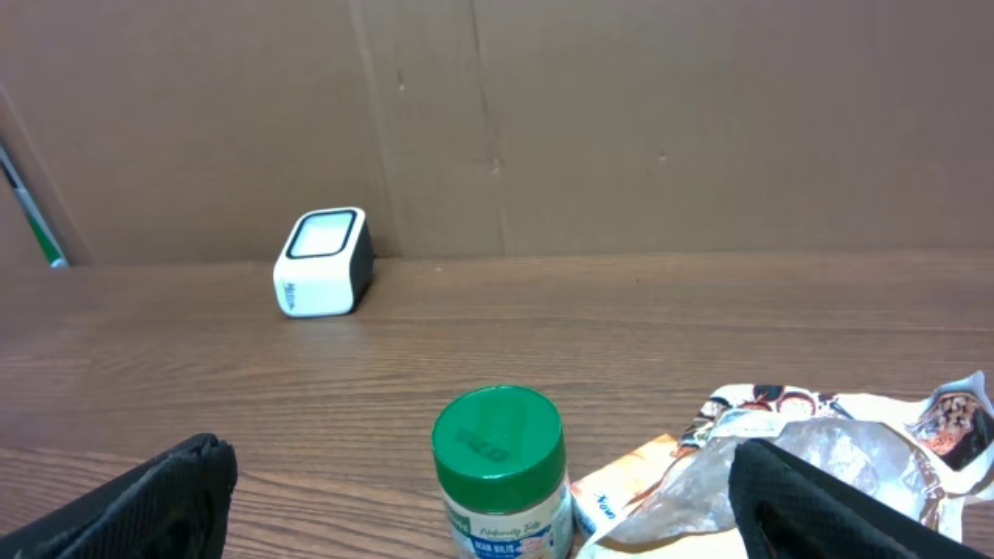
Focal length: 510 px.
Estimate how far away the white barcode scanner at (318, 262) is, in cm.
57.5
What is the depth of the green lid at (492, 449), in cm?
24.5
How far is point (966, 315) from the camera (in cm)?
42.1
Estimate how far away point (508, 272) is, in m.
0.62
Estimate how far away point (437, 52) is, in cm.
57.5
